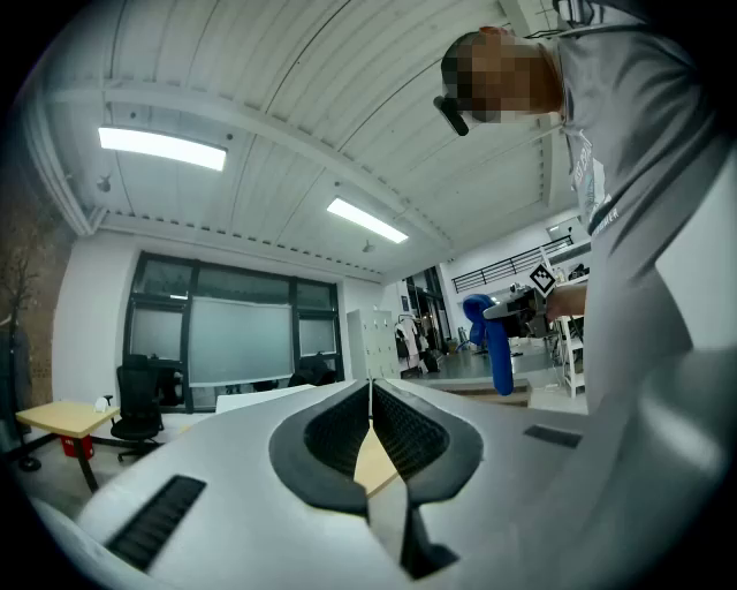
How far back from the lens is the spot at (404, 343)?
about 4.11 m

How far back from the lens is the spot at (463, 193)?
about 2.08 m

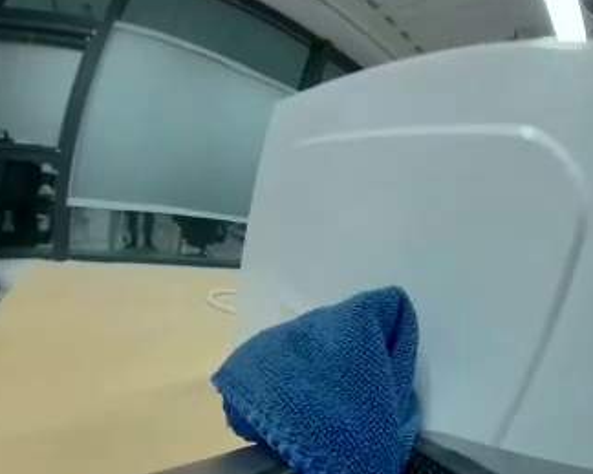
How far back from the lens is the spot at (242, 74)?
about 2.35 m

How far back from the lens is the spot at (238, 218)?
about 2.61 m

